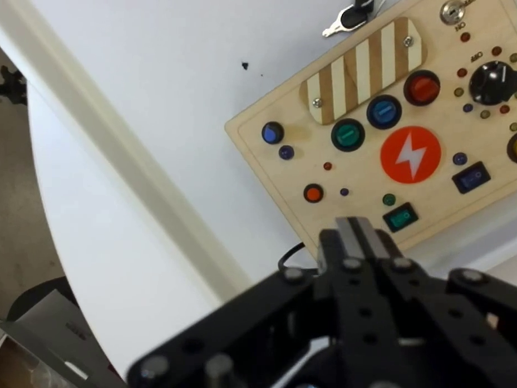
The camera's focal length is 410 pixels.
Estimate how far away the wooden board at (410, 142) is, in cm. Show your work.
Actual size ~ 14.7 cm
Edges: (353, 34), (453, 223)
Size in pixels = sqrt((453 - 353)**2 + (223 - 34)**2) = 214 px
Distance from the camera = focal length * actual size / size in pixels = 410 * 14.7 / 214 = 28.2 cm
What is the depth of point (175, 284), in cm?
37.1
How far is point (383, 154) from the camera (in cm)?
28.1
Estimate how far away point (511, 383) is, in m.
0.075
